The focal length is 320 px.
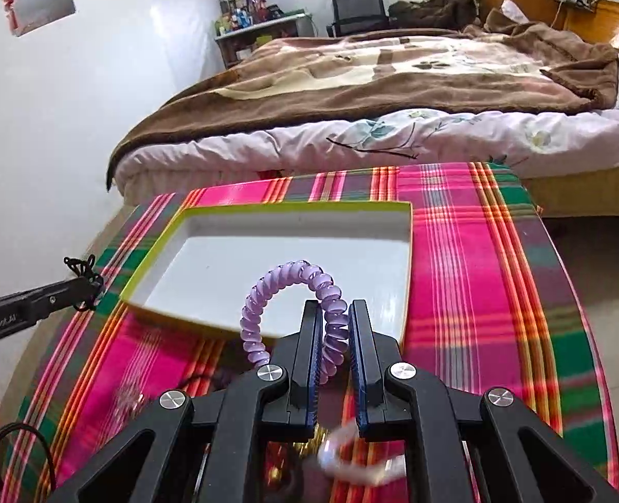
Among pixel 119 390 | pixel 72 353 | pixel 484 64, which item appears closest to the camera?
pixel 119 390

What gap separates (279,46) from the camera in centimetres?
157.0

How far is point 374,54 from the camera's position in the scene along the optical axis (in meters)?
1.07

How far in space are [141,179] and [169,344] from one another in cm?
69.3

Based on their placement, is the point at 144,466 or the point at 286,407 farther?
the point at 286,407

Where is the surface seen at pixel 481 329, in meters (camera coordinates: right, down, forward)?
(0.132, 0.063, 0.215)

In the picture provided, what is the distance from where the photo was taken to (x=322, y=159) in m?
0.65

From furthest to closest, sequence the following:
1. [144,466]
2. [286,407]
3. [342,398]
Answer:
1. [342,398]
2. [286,407]
3. [144,466]

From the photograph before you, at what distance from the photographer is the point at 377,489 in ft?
0.51

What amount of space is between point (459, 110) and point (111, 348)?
0.78 meters

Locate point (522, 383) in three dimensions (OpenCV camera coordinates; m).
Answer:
(0.149, 0.098, 0.174)

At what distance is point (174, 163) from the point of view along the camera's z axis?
0.75 m

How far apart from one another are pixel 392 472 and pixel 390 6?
2638mm

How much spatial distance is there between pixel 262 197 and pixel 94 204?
1381 mm

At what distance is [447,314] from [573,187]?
616mm

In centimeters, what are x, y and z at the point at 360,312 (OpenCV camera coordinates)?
(1.8, 2.1, 10.8)

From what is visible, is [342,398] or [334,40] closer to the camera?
[342,398]

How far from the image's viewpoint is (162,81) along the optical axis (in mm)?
1682

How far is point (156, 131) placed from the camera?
0.78 m

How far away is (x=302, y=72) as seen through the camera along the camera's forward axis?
0.97m

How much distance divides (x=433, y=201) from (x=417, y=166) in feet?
0.26

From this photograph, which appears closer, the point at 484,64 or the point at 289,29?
the point at 484,64

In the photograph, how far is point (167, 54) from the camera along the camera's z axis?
5.470 feet
